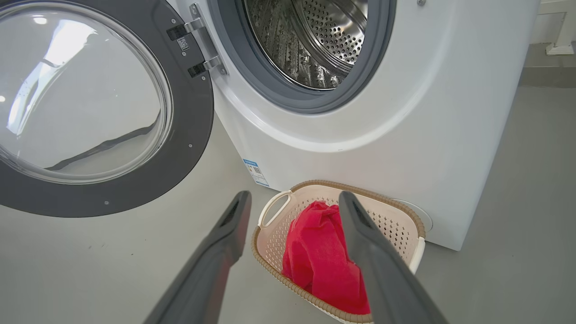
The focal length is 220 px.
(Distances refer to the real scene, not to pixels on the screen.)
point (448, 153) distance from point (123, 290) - 86.5cm
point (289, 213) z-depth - 53.0cm
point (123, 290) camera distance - 64.0cm
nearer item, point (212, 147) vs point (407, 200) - point (407, 200)
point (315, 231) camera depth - 39.5cm
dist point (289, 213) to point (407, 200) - 25.2cm
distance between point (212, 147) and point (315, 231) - 95.1cm
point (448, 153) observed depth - 31.2cm
